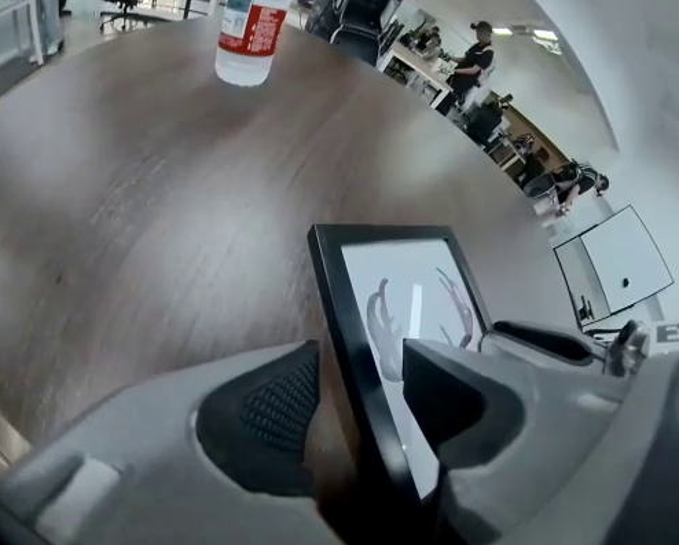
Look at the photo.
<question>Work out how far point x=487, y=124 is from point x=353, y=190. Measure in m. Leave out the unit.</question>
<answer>4.184</answer>
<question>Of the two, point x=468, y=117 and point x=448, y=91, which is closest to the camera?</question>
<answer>point x=448, y=91</answer>
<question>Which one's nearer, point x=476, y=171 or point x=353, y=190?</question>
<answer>point x=353, y=190</answer>
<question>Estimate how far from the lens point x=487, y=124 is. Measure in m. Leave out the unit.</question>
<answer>2.472</answer>
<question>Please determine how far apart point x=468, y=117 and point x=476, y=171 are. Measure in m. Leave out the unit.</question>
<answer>3.814</answer>
